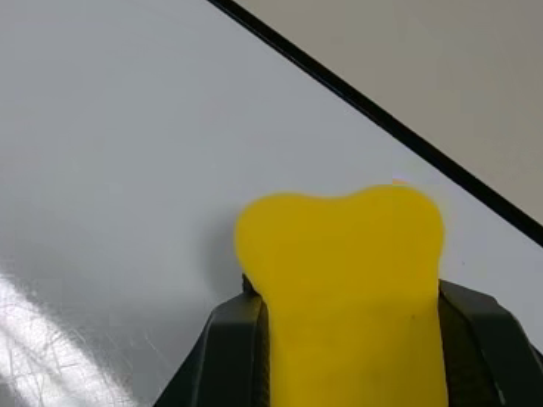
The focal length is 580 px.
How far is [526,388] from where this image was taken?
0.07 metres

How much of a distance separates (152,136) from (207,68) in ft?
0.07

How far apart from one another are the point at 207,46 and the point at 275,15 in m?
0.02

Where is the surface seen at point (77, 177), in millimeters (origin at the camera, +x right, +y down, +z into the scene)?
(-40, -5, 123)

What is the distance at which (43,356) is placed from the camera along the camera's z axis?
107 millimetres

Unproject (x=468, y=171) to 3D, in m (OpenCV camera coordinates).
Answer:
(0.043, -0.007, 0.127)

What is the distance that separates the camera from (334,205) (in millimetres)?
100

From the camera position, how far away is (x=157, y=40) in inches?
5.43

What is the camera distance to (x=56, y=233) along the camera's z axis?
0.12 metres

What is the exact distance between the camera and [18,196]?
0.393ft

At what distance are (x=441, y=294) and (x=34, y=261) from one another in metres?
0.08

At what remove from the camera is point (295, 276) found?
0.09 m

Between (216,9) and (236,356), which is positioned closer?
(236,356)

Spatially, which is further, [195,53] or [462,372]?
[195,53]

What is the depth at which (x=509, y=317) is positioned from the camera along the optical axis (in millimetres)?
79

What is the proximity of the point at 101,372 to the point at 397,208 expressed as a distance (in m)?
0.06

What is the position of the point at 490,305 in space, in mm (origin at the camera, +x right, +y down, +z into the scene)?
(33, 15, 85)

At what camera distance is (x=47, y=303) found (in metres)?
0.11

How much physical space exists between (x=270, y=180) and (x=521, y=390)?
0.07m

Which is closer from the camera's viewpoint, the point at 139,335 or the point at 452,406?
the point at 452,406
